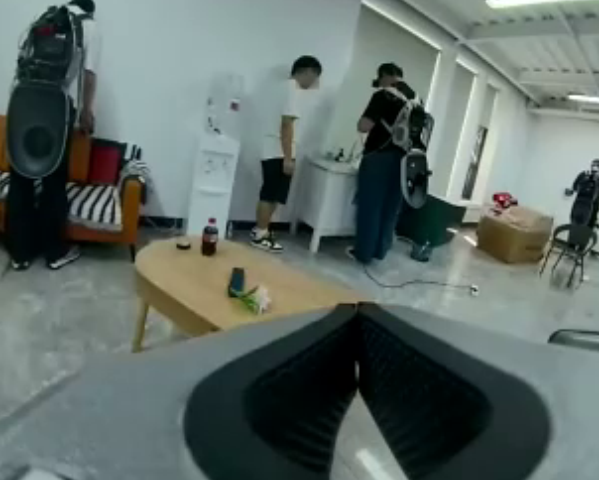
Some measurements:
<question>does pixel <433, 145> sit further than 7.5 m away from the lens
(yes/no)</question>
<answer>No.</answer>
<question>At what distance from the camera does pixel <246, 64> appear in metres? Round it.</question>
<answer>2.3 m.</answer>
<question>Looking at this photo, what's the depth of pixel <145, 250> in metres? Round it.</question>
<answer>1.2 m.</answer>
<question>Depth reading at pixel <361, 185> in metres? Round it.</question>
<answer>2.4 m.</answer>
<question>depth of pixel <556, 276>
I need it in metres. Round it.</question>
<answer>3.0 m.</answer>
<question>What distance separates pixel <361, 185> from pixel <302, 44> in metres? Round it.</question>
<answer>1.4 m.</answer>
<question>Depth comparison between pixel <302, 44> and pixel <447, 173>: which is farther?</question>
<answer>Pixel <447, 173>.</answer>
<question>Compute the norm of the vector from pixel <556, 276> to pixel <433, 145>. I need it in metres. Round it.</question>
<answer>2.4 m.</answer>
